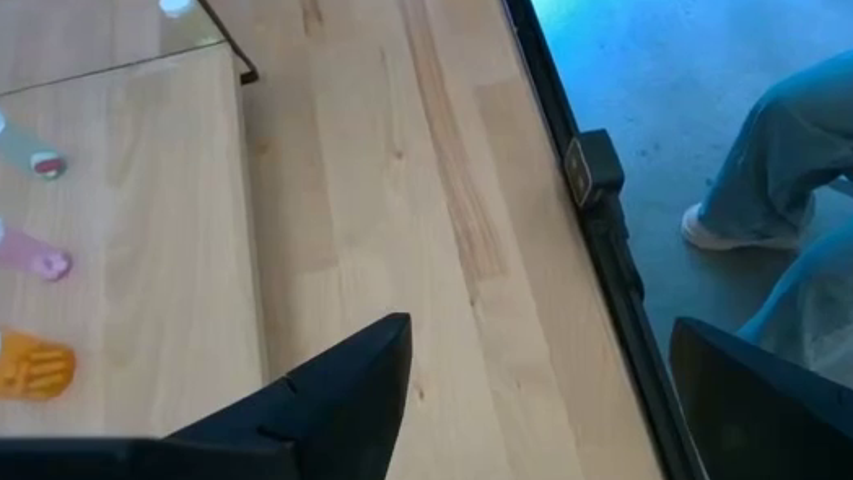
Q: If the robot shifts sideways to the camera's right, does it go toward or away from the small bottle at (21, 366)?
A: away from
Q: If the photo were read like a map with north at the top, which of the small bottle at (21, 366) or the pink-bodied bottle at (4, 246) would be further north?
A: the pink-bodied bottle
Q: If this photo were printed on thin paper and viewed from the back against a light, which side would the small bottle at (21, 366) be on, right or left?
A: right
